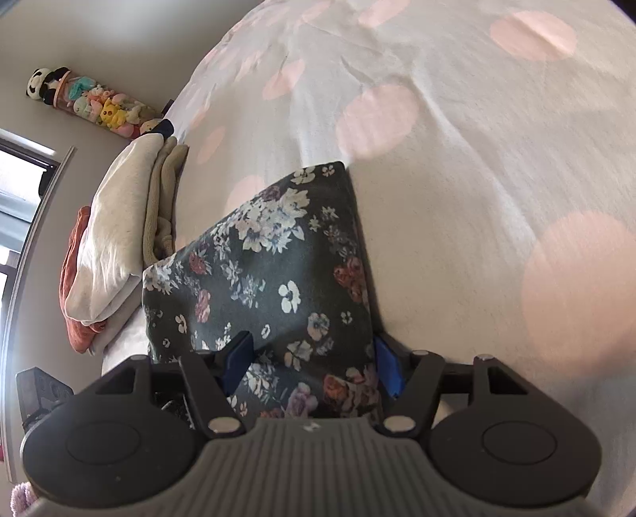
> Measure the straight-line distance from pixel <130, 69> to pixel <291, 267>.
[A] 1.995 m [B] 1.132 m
A
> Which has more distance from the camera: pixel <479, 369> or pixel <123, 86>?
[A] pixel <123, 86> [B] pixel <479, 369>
A
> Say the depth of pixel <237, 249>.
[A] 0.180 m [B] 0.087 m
A
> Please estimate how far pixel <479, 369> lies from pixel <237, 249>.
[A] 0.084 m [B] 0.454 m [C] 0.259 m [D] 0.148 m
D
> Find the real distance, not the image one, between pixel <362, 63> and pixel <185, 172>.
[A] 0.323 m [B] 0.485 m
A
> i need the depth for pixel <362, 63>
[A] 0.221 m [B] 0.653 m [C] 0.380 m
A
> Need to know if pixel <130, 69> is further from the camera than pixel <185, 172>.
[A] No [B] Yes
B
